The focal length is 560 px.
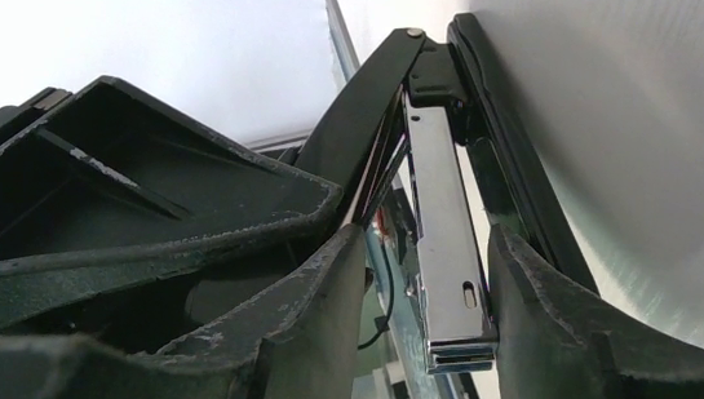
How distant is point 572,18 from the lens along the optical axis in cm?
13.8

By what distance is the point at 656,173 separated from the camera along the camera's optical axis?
119 mm

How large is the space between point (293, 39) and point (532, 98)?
686mm

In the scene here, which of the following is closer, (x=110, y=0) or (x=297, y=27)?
(x=110, y=0)

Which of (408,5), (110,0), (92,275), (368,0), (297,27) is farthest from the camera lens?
(297,27)

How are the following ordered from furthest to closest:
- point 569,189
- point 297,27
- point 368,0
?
point 297,27 → point 368,0 → point 569,189

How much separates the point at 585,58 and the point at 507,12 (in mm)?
52

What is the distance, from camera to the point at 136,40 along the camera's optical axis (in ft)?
2.51

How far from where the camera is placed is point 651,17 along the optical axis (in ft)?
0.35

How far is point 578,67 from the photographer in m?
0.14

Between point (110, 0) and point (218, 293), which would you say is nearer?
point (218, 293)

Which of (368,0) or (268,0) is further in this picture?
(268,0)

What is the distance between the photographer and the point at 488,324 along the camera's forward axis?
127 mm

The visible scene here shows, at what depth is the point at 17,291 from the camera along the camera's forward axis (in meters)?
0.13

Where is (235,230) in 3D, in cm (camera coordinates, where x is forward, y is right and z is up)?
(13.4, -2.6, -0.7)

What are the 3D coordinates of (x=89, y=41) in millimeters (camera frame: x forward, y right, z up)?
(751, -331, 203)

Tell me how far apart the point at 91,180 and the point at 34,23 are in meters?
0.68

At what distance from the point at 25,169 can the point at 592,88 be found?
0.15 meters

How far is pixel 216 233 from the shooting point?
0.14m

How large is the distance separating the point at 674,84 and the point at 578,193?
6.0 cm

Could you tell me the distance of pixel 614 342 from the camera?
0.07 metres

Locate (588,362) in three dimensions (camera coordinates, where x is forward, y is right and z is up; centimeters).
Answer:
(6.0, 2.7, -1.8)
